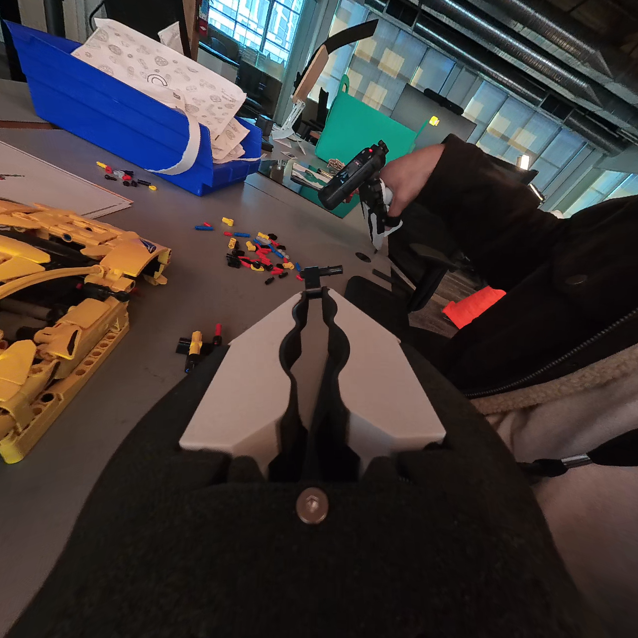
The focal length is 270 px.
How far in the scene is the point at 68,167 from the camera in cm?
34.2

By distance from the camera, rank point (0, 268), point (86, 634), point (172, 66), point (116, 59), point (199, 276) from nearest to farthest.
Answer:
point (86, 634)
point (0, 268)
point (199, 276)
point (116, 59)
point (172, 66)

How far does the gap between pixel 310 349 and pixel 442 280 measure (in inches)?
122.33

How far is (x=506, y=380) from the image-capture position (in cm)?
28.7

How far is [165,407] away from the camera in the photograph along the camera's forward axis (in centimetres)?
7.3

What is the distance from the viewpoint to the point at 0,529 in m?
0.117

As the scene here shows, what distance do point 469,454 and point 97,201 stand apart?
1.385 ft

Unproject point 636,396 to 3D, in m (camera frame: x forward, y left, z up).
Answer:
(0.204, -0.240, -0.058)

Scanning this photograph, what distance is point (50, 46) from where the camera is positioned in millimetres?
347

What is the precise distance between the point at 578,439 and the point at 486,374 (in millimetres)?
102

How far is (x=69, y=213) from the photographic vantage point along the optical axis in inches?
8.86

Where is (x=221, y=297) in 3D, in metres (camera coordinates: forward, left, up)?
(0.283, 0.102, 0.023)

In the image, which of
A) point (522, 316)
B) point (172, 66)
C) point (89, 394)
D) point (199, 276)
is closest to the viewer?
point (89, 394)

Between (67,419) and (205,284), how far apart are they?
165 millimetres

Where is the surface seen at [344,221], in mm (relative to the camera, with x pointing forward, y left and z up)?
(673, -63, 245)

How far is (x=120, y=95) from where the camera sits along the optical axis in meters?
0.364

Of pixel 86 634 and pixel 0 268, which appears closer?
pixel 86 634

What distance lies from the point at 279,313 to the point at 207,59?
18.204 feet

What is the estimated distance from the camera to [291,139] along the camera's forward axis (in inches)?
51.86

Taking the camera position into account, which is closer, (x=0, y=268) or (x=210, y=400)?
(x=210, y=400)

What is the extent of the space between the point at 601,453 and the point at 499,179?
1.248ft

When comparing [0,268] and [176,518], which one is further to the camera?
[0,268]

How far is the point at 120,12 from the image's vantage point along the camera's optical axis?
894 mm
